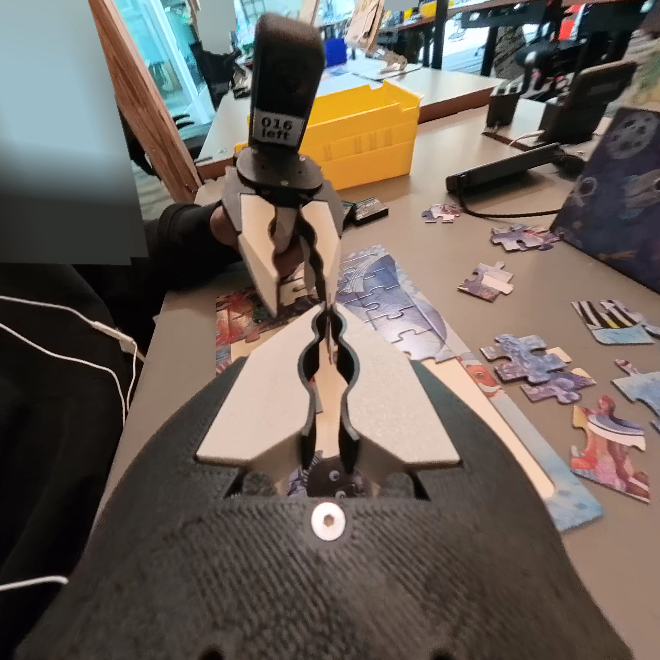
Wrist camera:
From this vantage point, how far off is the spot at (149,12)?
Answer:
About 425.6 cm.
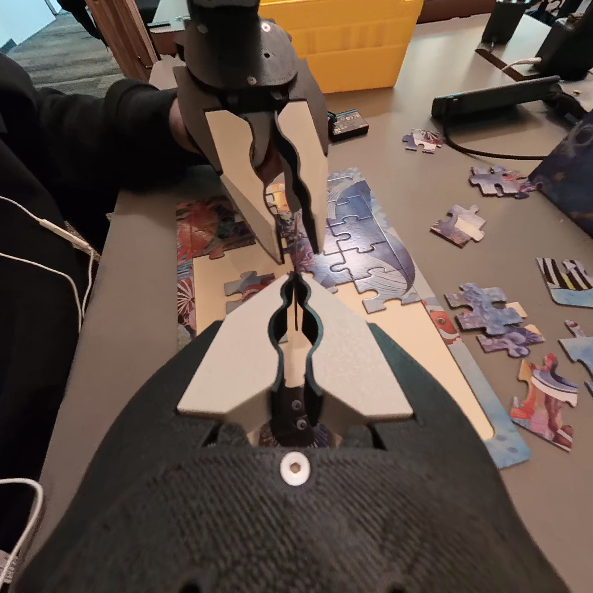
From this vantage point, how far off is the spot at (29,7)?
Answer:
About 294.5 cm.
